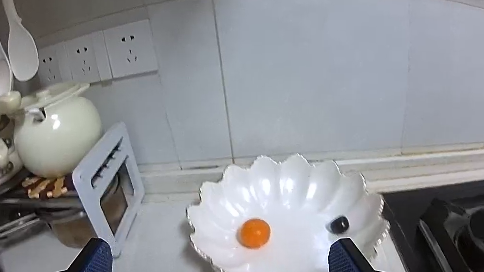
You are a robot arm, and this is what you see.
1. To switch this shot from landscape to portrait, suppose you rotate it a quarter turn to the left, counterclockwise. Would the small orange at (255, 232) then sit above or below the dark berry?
Below.
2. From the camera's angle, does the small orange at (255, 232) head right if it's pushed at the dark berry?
Yes.
